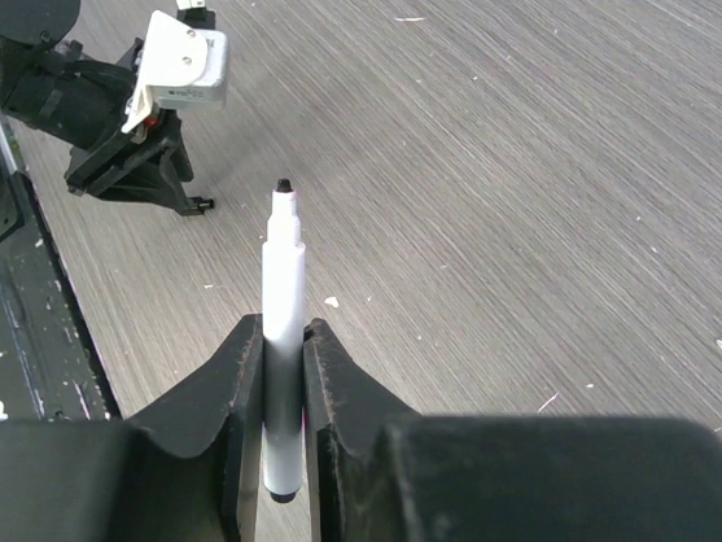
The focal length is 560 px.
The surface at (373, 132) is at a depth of 43.7 centimeters.
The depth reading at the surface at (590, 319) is 35.5 centimeters.
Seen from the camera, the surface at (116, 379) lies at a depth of 43.7 centimeters.
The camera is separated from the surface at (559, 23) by 42.0 centimeters.
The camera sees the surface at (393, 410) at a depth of 8.6 centimeters.
